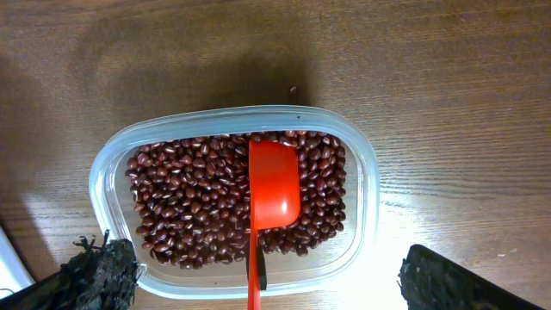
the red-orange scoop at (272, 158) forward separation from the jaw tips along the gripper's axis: 75 mm
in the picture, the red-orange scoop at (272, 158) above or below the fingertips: above
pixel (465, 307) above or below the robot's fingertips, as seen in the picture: below
